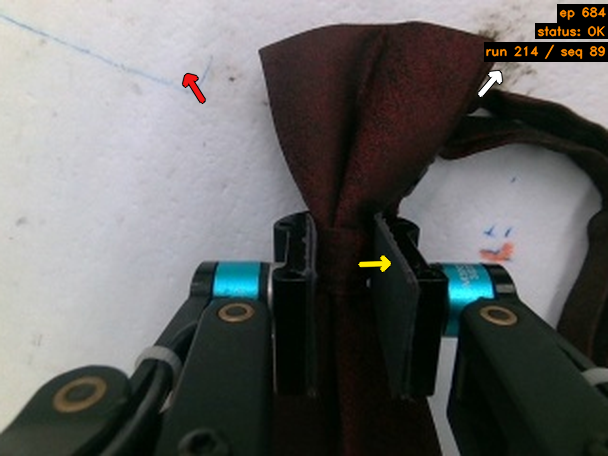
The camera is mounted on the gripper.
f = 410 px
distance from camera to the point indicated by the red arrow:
13 centimetres.
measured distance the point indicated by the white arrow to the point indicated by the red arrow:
9 centimetres.
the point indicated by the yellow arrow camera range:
8 centimetres.
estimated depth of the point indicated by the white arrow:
12 centimetres.
